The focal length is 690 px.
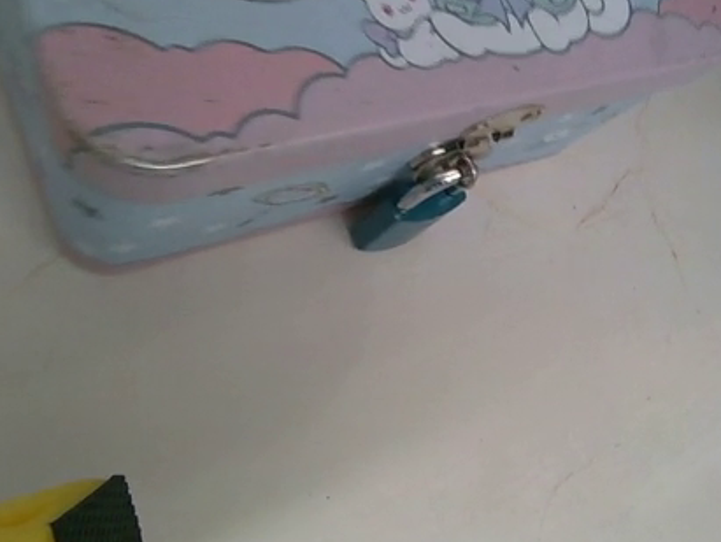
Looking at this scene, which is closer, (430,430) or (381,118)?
(381,118)

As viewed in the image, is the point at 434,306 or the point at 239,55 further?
the point at 434,306

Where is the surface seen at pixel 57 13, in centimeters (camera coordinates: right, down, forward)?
(-4.4, -3.8, 10.3)

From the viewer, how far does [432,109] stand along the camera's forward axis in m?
0.127

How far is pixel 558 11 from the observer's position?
14.7 cm

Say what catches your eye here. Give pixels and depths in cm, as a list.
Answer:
- tiny teal padlock [407,209]: 17.5 cm

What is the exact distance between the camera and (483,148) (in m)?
0.156

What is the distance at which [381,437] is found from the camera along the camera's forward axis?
0.187 metres

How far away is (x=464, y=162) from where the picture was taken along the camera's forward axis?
6.50 inches

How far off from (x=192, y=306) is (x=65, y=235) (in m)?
0.034

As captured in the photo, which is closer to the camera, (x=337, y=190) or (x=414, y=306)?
(x=337, y=190)

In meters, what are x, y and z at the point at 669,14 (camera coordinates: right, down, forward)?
(0.077, -0.064, 0.164)

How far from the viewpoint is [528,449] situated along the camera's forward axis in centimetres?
20.4

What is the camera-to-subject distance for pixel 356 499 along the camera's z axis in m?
0.180

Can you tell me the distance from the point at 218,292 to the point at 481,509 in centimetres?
9.4

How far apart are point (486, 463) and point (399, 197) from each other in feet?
0.269

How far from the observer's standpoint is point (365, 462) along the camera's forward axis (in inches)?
7.21

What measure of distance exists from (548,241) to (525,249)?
1.1 centimetres
